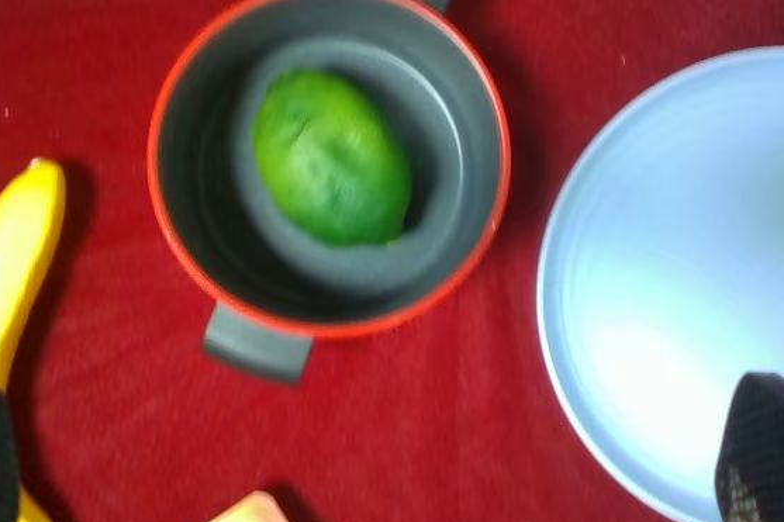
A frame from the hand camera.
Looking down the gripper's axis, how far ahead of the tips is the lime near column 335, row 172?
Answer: That'd be 222 millimeters.
